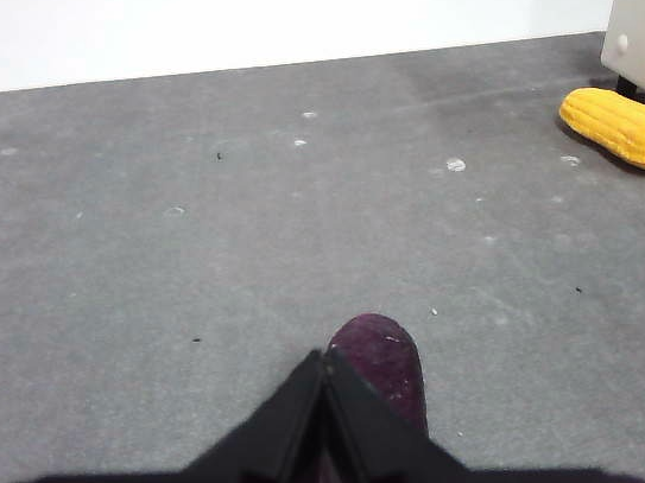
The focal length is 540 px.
Q1. So how far away from us is the point at (377, 58) in this picture in centimeters?
A1. 71.8 cm

Q2. Which is more close to camera, the point at (209, 300) or the point at (455, 128)?
A2. the point at (209, 300)

Q3. Judging by depth only, is the point at (373, 339) nearer to the viewer than the point at (248, 260)? Yes or no?
A3. yes

